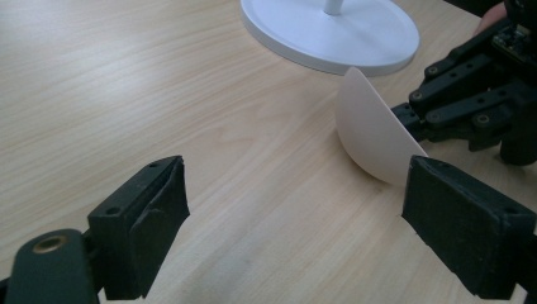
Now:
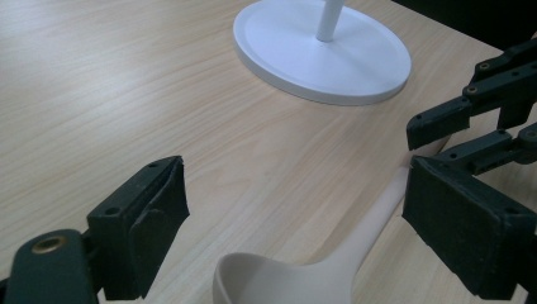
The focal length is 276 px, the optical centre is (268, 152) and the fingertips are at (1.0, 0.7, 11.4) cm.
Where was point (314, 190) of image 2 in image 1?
[317, 152]
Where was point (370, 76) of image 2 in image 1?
[375, 48]
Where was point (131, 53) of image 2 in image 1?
[137, 18]
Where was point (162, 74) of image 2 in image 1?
[168, 39]
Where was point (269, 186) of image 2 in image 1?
[272, 146]
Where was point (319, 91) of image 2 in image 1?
[326, 61]
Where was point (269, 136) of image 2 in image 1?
[273, 100]
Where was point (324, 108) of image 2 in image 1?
[329, 77]
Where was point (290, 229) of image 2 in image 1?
[292, 186]
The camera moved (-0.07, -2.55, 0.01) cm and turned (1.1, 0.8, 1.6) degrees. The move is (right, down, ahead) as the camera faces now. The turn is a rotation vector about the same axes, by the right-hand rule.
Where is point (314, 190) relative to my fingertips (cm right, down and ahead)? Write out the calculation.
In image 1: (317, 152)
Lens distortion: small
Without the rotation = (317, 152) rotated by (-1.1, -0.8, -1.6) degrees = (313, 156)
Disparity in y = 156 - 190 = -34 px
Pixels from centre = 156 - 152 = 4 px
Depth = (focal length * move down - pixels from centre * move ahead) / disparity = (276 * (-2.55) - 4 * 0.01) / (-34) = (-703.8 - 0.04) / (-34) = -703.84 / (-34) = 20.7 cm
Right of the camera = (x - centre x) * depth / focal length = (314 - 268) * 20.7 / 276 = 3.4 cm
Down from the camera = (y - centre y) * depth / focal length = (190 - 152) * 20.7 / 276 = 2.9 cm
Offset = (right, down, depth) - fingertips = (3.4, 2.9, 20.7) - (1.0, 0.7, 11.4) = (2.4, 2.2, 9.3) cm
Is that point where the fingertips would close? no
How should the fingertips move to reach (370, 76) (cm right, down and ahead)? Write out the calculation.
In image 1: (375, 48)
Lens distortion: small
Without the rotation = (375, 48) rotated by (-1.1, -0.8, -1.6) degrees = (367, 52)
Disparity in y = 52 - 76 = -24 px
Pixels from centre = 52 - 152 = -100 px
Depth = (focal length * move down - pixels from centre * move ahead) / disparity = (276 * (-2.55) - (-100) * 0.01) / (-24) = (-703.8 - (-1)) / (-24) = -702.8 / (-24) = 29.3 cm
Right of the camera = (x - centre x) * depth / focal length = (370 - 268) * 29.3 / 276 = 10.8 cm
Down from the camera = (y - centre y) * depth / focal length = (76 - 152) * 29.3 / 276 = -8.1 cm
Offset = (right, down, depth) - fingertips = (10.8, -8.1, 29.3) - (1.0, 0.7, 11.4) = (9.8, -8.8, 17.9) cm
Is that point where the fingertips would close? no
